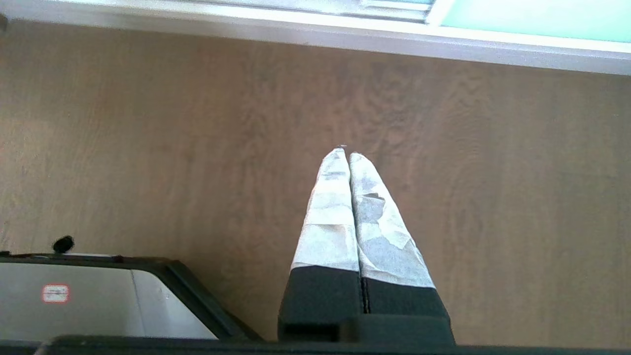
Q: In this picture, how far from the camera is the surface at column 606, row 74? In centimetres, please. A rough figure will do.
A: The camera is 69 cm from the surface at column 606, row 74.
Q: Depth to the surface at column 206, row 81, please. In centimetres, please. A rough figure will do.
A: Looks like 70 cm.
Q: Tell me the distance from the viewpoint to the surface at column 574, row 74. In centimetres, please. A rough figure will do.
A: That's 69 cm.
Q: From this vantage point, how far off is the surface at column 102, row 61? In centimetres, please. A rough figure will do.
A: Close to 71 cm.
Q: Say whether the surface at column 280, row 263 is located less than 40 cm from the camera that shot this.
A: no
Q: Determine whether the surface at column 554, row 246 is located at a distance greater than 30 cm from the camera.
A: yes
